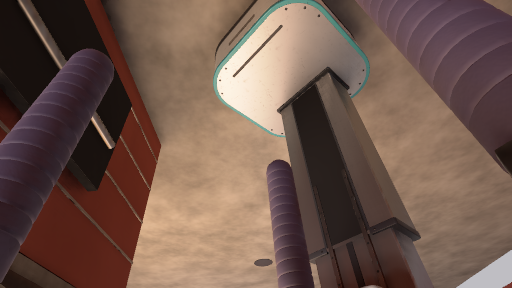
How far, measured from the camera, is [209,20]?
44.00 inches

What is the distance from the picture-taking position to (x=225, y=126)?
1.53 m

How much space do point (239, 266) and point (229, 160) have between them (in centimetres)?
174.7

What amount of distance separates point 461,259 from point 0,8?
4.29 meters

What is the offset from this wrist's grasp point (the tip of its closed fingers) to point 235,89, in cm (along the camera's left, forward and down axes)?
(7.2, 91.7, -17.7)

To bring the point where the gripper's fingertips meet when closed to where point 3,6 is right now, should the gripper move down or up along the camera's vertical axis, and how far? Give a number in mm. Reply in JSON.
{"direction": "up", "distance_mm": 244}

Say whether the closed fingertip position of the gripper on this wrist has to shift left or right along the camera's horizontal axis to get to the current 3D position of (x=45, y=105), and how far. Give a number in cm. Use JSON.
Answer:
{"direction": "left", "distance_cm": 6.1}

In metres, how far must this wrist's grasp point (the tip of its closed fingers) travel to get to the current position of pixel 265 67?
0.89

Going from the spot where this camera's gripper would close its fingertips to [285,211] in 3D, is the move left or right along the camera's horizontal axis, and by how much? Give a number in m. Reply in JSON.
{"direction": "right", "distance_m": 0.022}

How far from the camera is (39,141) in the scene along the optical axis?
7.9 cm

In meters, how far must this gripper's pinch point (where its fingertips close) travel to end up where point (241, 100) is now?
0.97

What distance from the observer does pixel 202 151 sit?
1.66 metres

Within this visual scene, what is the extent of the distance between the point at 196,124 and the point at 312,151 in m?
0.82

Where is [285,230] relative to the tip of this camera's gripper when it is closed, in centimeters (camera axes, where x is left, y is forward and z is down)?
(-2.1, 0.4, 7.5)

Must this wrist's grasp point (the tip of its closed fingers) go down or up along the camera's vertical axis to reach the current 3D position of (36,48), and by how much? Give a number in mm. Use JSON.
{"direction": "up", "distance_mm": 187}

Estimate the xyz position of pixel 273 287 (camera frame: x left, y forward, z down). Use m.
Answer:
(-0.225, 3.560, 1.848)

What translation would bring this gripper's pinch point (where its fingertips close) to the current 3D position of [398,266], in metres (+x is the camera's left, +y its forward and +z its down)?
(-0.290, 0.413, 0.275)

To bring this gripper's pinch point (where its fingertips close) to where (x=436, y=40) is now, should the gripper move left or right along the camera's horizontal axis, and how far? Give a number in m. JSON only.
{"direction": "right", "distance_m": 0.041}

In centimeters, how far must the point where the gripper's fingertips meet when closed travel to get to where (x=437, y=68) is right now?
9.5

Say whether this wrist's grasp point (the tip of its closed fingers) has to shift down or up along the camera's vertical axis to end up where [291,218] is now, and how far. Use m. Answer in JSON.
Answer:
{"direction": "down", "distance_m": 0.070}
